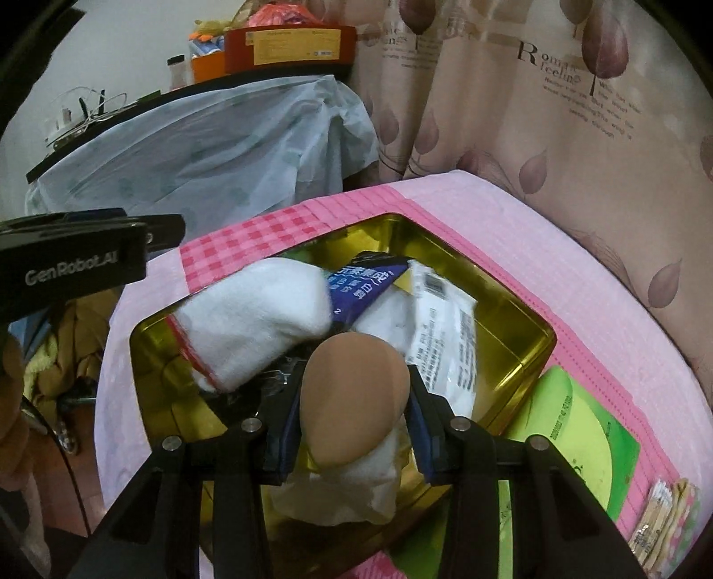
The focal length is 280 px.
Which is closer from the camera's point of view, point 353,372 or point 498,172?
point 353,372

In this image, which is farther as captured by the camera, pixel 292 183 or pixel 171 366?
pixel 292 183

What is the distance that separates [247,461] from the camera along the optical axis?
0.200 ft

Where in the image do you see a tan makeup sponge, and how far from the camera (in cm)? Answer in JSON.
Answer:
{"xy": [354, 397], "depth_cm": 9.4}

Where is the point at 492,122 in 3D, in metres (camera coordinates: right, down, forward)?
(0.249, -0.327, 0.376)

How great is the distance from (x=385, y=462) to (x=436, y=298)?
0.339ft

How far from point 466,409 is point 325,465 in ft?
0.288

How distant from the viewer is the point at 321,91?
559 mm

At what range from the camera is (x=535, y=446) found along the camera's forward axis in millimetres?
61

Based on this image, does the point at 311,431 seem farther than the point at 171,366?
No

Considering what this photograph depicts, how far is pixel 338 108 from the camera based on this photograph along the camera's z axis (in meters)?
0.612

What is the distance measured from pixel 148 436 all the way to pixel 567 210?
1.755ft

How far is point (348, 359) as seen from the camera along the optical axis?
103 mm

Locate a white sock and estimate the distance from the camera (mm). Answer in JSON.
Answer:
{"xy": [263, 321], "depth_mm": 124}

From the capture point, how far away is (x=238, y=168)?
59.3 centimetres

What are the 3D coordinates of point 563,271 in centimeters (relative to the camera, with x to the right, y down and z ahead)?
(26.5, -3.8, 27.7)

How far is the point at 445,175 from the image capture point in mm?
436

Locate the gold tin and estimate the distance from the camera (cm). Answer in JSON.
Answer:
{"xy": [513, 330], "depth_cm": 18.5}

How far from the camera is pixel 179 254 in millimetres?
254

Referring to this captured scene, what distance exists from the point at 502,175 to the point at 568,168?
13.8 cm
